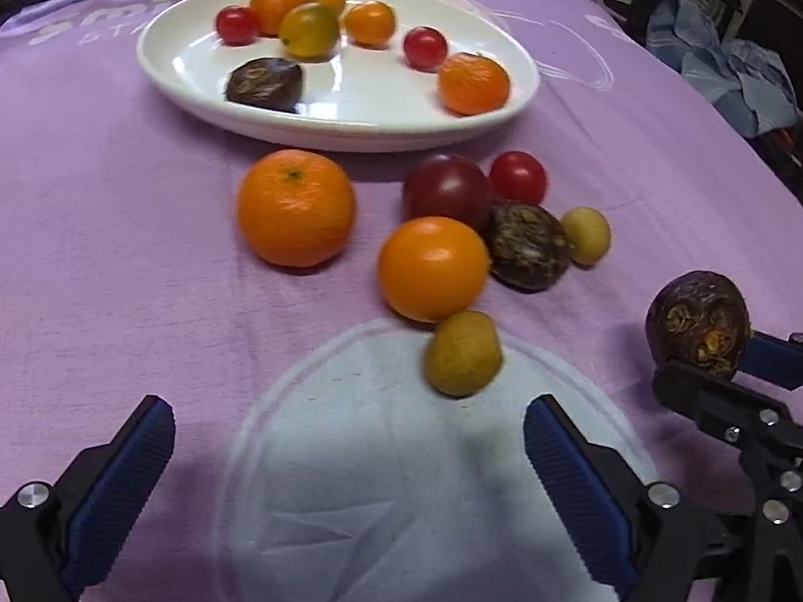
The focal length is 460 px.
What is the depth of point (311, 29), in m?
0.260
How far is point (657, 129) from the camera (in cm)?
29.4
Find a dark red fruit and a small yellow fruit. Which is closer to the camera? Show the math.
Dark red fruit: at (450, 186), depth ≈ 16.9 cm
Small yellow fruit: at (463, 360), depth ≈ 13.6 cm
Comparison: 13.6 < 16.9
Closer to the camera: small yellow fruit
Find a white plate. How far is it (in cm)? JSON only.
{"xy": [364, 100], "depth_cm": 25.1}
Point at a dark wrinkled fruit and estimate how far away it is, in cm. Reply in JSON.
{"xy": [696, 320], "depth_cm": 12.1}
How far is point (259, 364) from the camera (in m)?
0.150
